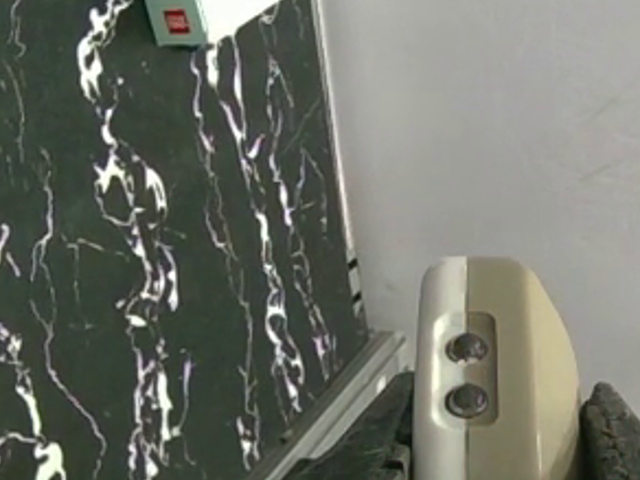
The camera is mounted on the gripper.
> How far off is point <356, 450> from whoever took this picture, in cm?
Close to 10.9 centimeters.
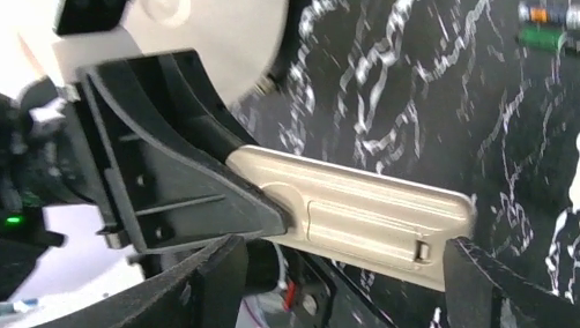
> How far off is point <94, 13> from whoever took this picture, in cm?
Close to 27.9 centimeters.
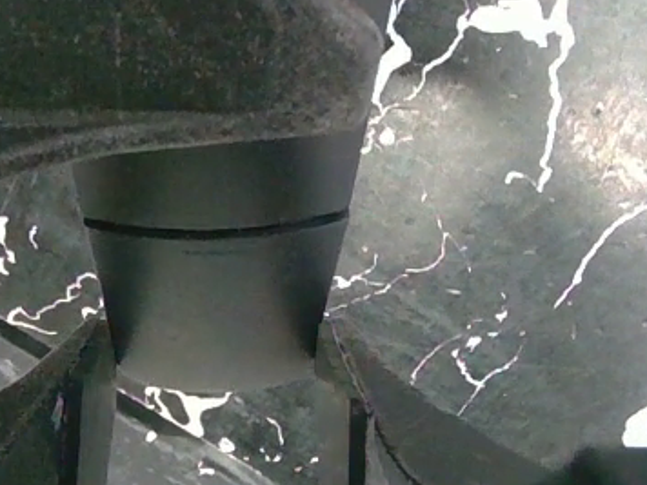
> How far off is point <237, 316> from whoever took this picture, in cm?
Close to 13.4 centimeters.
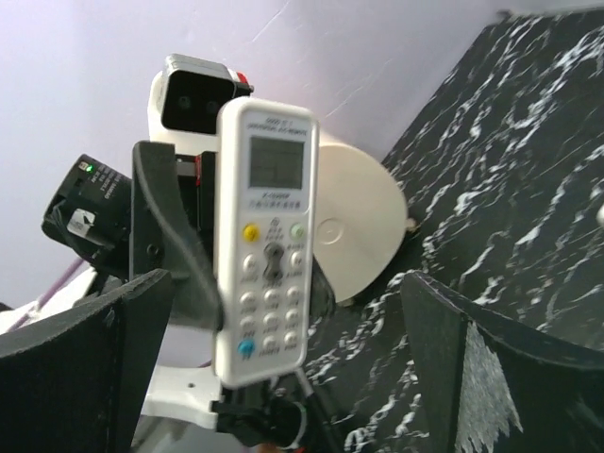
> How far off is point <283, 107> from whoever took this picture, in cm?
Close to 18.6 centimeters.
